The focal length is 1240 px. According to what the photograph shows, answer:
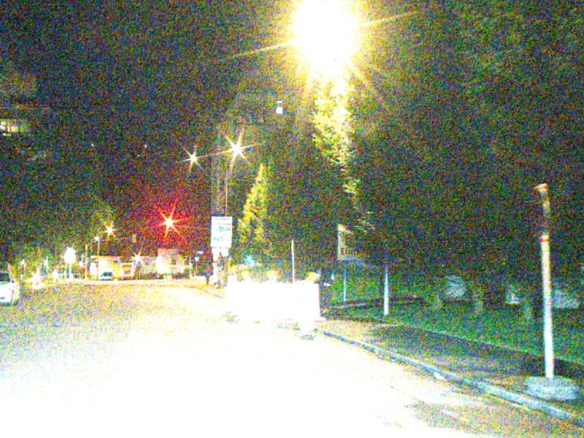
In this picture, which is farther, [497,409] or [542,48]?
[542,48]

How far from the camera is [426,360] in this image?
21.1m

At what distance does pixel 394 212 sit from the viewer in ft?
109

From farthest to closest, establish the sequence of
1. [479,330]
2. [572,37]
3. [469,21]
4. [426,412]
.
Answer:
[479,330], [469,21], [572,37], [426,412]

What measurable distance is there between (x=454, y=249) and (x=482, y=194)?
5334 millimetres

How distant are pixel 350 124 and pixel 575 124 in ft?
52.8

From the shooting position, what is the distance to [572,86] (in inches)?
770

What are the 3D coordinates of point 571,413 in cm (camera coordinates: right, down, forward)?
(305, 204, 1398)

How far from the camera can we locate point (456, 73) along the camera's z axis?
24.3m

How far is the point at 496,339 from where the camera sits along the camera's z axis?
84.4 ft

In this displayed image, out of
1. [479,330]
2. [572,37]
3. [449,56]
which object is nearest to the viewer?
[572,37]

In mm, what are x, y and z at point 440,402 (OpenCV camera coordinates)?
(1742, 2066, 14850)

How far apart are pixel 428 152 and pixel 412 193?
5.05 metres

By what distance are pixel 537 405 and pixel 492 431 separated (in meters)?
2.88

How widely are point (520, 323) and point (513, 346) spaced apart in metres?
5.28

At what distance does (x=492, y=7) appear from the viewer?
69.1ft

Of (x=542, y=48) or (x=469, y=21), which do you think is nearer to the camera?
(x=542, y=48)

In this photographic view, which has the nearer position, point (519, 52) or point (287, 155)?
point (519, 52)

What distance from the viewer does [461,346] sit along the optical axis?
23.8m

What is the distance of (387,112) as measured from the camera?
28824 millimetres

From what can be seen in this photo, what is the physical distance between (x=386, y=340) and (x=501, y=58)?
6908 millimetres

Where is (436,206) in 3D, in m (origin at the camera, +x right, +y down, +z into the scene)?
(3.33, -0.27, 29.45)

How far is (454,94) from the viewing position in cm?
2413
